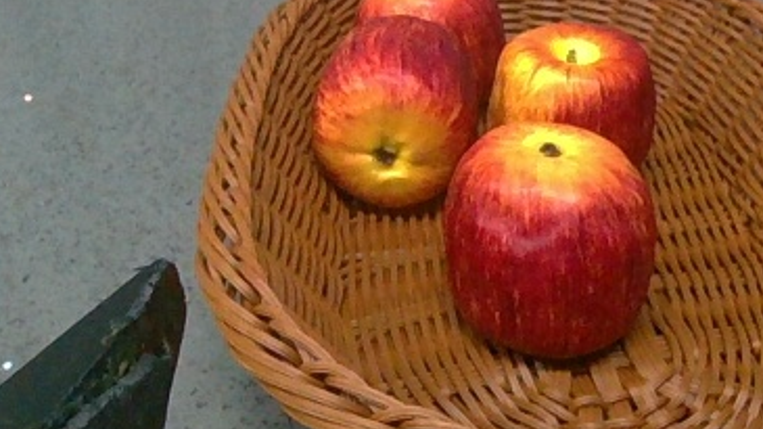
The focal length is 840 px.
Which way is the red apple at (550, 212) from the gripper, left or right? Right.
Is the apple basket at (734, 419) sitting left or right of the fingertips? Should be right.
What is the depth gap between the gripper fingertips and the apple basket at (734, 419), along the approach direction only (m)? The apple basket at (734, 419): 0.088 meters.
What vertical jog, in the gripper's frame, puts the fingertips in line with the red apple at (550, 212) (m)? The gripper should go 0.082 meters down.
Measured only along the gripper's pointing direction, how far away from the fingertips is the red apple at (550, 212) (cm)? The red apple at (550, 212) is 11.8 centimeters ahead.
